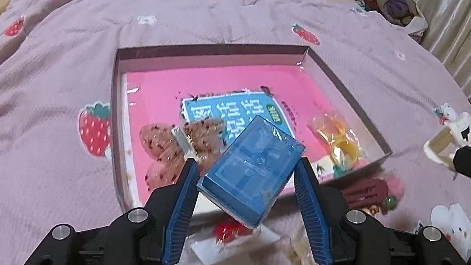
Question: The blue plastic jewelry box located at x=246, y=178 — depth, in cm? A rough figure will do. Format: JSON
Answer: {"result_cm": 11}

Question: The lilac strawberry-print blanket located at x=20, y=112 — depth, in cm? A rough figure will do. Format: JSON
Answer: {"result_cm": 23}

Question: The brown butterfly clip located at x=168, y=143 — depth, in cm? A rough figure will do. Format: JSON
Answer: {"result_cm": 24}

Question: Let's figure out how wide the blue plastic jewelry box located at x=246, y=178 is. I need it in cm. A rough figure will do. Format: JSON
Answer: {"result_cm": 3}

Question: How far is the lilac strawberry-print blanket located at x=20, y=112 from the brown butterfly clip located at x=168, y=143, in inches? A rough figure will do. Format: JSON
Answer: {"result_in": 8}

